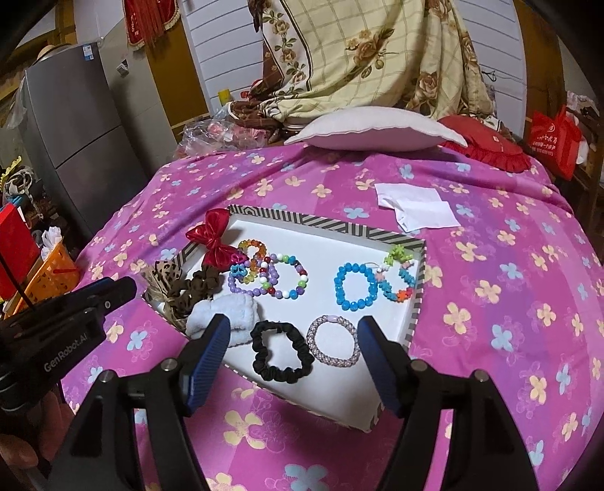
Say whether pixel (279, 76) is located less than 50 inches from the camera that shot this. yes
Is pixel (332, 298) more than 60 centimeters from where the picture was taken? no
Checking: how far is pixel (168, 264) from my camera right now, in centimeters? about 31.6 centimeters
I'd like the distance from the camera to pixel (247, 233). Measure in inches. about 15.4 inches
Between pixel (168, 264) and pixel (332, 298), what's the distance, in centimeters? about 24.2 centimeters
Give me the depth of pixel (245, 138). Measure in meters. about 0.812 meters
